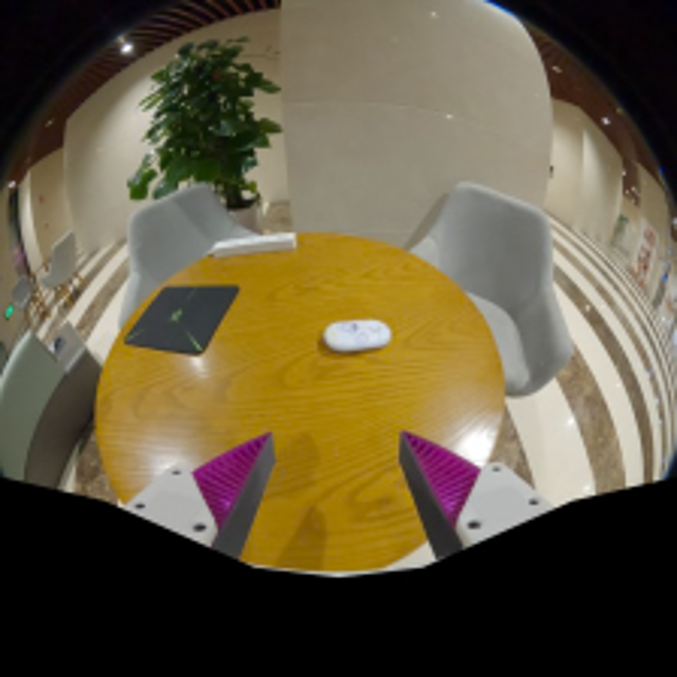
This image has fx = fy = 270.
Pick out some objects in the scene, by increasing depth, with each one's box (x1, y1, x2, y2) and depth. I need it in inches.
1. black mouse pad: [124, 287, 239, 354], 19.4 in
2. gray chair: [411, 181, 574, 396], 37.4 in
3. gray chair: [118, 184, 254, 326], 40.3 in

